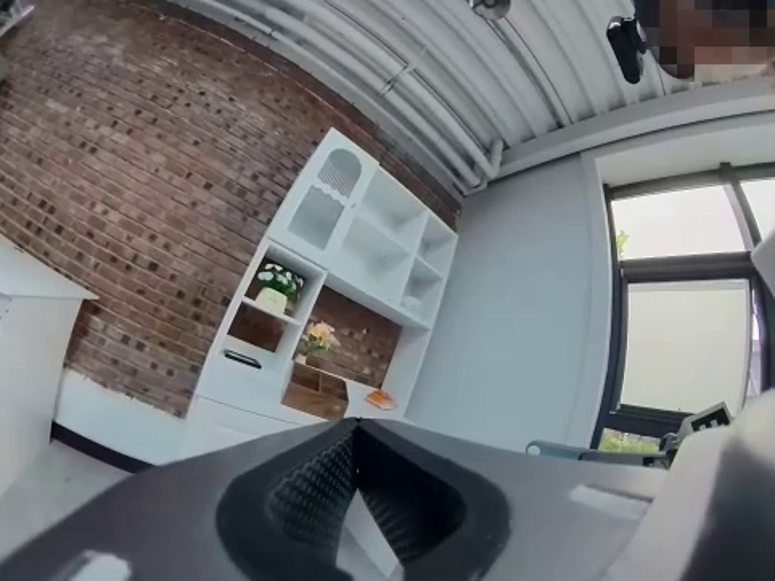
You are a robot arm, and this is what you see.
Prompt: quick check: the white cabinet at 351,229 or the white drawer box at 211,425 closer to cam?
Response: The white drawer box

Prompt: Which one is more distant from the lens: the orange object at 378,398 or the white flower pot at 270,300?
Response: The orange object

